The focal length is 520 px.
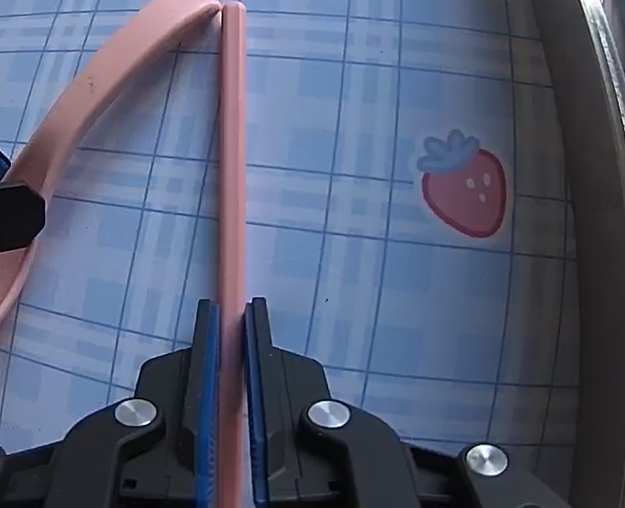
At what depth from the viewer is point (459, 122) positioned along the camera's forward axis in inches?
5.50

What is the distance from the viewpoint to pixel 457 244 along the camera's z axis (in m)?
0.135

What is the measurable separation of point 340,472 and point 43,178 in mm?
107

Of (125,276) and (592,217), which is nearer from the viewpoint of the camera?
(592,217)

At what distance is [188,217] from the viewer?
14.0cm

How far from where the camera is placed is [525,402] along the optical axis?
12.8 cm

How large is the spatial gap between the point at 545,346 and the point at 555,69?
0.078 metres

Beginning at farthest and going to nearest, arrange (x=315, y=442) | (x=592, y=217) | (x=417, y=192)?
(x=417, y=192)
(x=592, y=217)
(x=315, y=442)

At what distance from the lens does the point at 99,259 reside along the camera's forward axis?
13.9 cm

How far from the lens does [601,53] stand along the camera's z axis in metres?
0.098

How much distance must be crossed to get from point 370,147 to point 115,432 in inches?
3.89

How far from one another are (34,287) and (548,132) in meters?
0.160

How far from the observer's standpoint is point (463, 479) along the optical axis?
2.84 inches

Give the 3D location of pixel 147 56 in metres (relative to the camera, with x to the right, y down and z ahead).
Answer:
(-0.046, -0.055, 0.131)

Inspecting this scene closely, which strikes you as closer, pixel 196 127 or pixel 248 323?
pixel 248 323

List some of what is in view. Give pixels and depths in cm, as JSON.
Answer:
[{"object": "tray", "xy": [583, 75], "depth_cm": 11.1}, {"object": "pink chopstick", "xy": [230, 171], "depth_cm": 13.7}]

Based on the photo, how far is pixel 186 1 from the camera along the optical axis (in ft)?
0.446

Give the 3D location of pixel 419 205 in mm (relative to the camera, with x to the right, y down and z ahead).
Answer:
(29, -13, 137)
